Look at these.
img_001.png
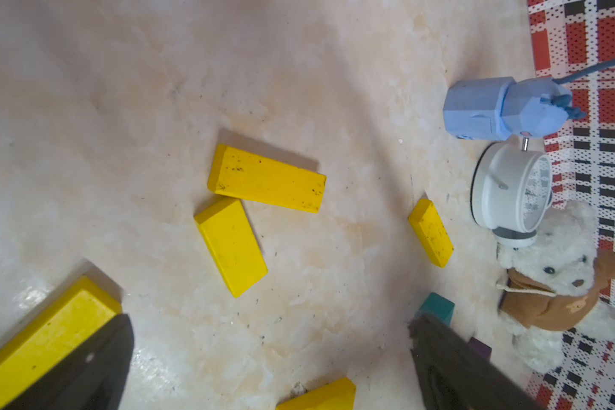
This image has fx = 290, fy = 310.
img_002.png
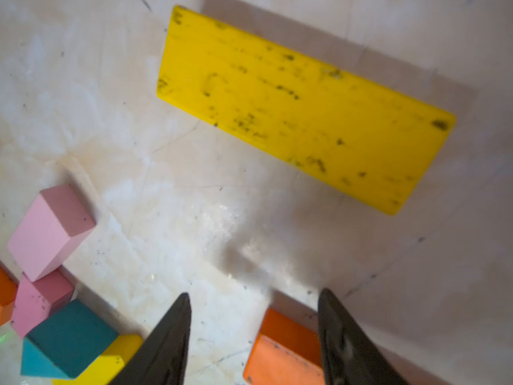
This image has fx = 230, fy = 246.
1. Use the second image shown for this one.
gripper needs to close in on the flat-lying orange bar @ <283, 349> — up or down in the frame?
down
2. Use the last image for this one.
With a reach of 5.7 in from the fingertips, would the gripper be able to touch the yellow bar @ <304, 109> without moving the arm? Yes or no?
yes
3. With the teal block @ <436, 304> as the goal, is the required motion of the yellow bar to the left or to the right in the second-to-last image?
right
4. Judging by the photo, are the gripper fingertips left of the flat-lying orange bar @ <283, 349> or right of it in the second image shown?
left
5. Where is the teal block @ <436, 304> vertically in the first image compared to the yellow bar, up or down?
down
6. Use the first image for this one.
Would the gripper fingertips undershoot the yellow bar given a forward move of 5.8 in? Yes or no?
no
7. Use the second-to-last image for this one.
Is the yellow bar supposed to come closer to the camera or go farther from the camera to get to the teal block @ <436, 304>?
farther
